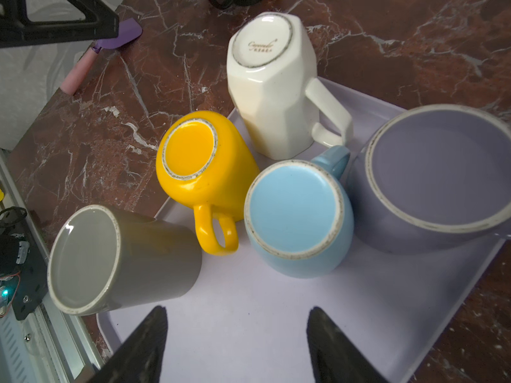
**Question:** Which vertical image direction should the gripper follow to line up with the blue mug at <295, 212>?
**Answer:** Up.

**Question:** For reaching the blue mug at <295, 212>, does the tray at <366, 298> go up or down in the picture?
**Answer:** Up.

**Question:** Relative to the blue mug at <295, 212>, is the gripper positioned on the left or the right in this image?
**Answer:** Left.

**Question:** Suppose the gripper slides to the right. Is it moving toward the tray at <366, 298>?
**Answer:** Yes.

